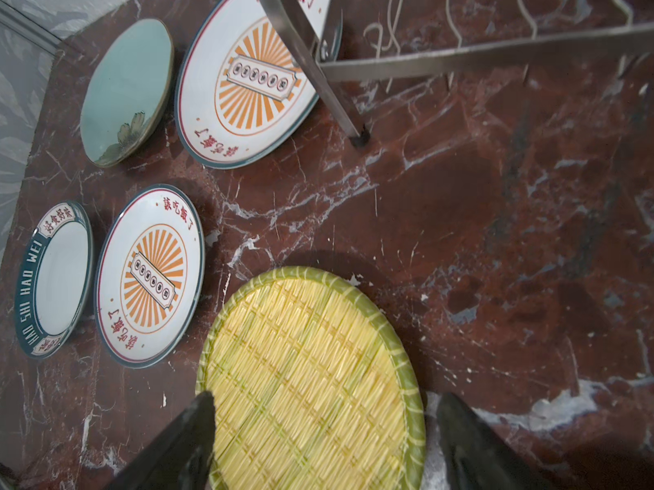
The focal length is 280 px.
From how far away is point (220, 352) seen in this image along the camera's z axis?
23.3 cm

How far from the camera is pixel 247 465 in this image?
0.686 ft

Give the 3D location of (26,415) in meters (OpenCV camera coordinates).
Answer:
(-0.428, 0.228, 0.382)

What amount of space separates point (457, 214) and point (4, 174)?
858mm

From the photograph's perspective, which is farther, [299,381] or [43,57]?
[43,57]

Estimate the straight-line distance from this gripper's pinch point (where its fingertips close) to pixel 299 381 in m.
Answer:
0.125

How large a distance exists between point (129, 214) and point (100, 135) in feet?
0.522

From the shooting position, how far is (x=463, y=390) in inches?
6.63

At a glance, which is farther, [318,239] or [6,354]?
[6,354]

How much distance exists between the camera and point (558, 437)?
14.6 cm

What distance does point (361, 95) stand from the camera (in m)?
0.232

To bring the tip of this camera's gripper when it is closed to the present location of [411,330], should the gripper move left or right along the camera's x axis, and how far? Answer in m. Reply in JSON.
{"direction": "right", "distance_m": 0.059}

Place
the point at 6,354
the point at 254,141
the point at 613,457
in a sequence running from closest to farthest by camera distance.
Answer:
the point at 613,457, the point at 254,141, the point at 6,354

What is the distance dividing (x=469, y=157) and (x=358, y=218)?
3.35 inches

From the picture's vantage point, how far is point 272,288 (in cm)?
22.1

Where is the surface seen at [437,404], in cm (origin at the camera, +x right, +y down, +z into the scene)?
(6.9, 9.4, 17.4)

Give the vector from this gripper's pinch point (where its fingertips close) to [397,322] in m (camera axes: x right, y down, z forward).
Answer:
(0.051, -0.001, 0.099)

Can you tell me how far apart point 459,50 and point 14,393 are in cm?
66.8

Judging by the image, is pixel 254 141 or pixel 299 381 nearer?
pixel 299 381

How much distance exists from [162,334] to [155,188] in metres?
0.149

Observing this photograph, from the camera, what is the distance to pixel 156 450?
6.7cm

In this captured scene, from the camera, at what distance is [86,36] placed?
0.513 metres

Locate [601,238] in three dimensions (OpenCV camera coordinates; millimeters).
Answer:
(149, -3, 152)

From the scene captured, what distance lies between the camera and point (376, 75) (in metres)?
0.140

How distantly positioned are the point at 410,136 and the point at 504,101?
0.201ft

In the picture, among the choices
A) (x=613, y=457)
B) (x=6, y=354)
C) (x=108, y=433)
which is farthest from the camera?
(x=6, y=354)

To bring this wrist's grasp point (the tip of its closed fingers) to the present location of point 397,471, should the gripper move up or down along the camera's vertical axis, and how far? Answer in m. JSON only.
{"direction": "down", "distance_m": 0.074}
